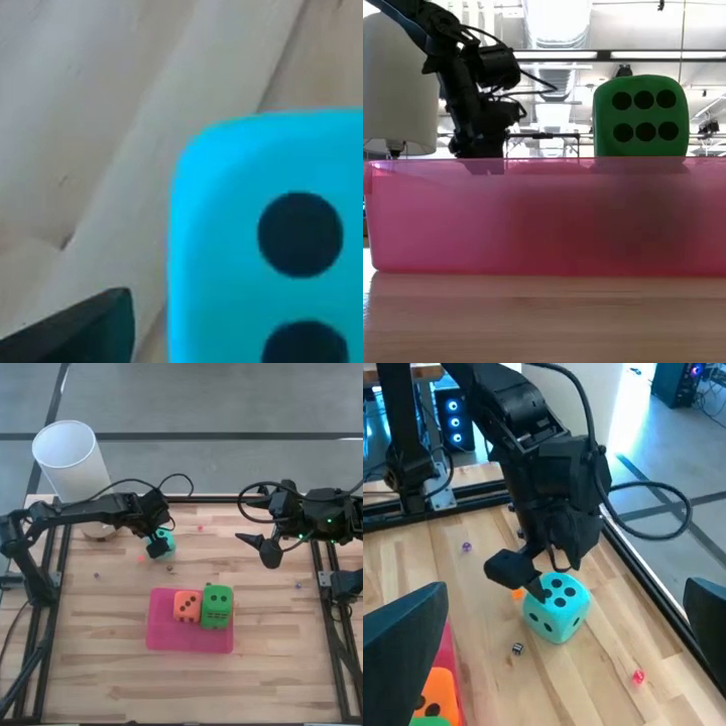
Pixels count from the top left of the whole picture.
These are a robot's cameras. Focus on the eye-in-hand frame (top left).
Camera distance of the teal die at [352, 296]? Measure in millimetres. Approx. 114 mm.
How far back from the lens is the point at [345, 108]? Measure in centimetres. Approx. 19.5 cm.
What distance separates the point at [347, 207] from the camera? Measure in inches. Approx. 4.6 in.
